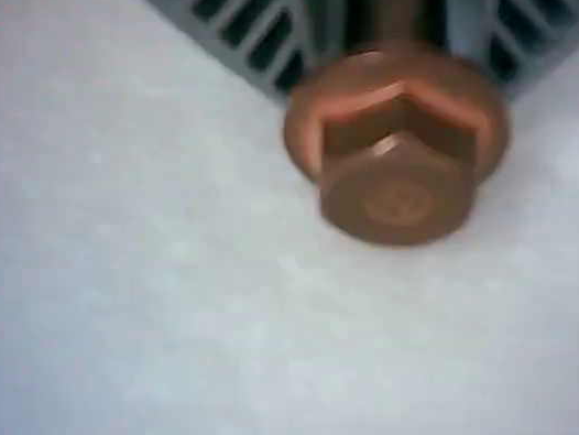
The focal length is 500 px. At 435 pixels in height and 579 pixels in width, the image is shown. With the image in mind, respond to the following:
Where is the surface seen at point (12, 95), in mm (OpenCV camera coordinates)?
(-56, -25, 98)

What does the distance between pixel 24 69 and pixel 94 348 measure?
0.231 ft

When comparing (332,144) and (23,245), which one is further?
(23,245)

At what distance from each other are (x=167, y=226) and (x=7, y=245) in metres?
0.037

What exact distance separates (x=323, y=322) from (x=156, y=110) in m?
0.068

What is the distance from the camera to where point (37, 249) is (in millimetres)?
113

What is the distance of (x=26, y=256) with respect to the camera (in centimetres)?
11.4

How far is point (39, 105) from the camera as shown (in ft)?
0.328

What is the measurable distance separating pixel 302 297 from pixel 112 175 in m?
0.056

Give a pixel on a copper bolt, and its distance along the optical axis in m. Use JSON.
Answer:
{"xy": [397, 151], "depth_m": 0.063}

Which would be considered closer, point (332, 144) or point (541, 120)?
point (332, 144)

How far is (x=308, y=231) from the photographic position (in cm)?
12.1

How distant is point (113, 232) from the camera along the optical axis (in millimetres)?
114

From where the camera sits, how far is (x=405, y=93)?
0.215 feet

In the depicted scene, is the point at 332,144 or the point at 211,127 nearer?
the point at 332,144

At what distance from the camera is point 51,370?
129 mm

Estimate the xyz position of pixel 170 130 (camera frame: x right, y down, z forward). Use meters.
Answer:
(-0.025, -0.019, 0.106)

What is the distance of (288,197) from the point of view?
0.116 m
